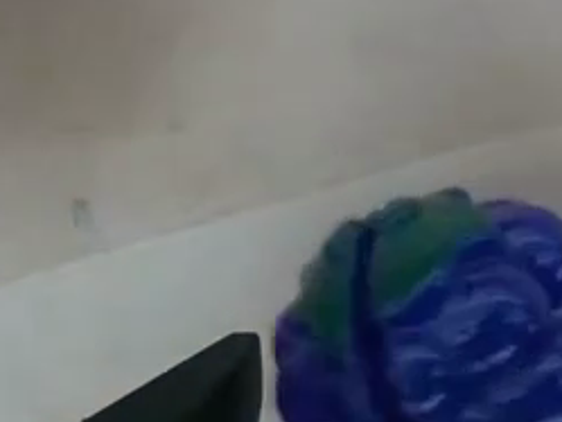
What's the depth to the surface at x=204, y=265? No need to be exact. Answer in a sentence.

Looking through the camera, the surface at x=204, y=265 is about 14 cm away.

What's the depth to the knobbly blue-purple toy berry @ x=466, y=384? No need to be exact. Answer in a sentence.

Looking through the camera, the knobbly blue-purple toy berry @ x=466, y=384 is about 9 cm away.

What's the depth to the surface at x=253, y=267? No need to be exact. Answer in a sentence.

Looking through the camera, the surface at x=253, y=267 is about 14 cm away.

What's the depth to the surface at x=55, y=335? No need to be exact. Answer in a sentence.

Looking through the camera, the surface at x=55, y=335 is about 15 cm away.

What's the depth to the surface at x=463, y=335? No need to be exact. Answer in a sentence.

Looking through the camera, the surface at x=463, y=335 is about 9 cm away.

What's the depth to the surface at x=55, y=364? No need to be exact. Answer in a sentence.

Looking through the camera, the surface at x=55, y=364 is about 15 cm away.

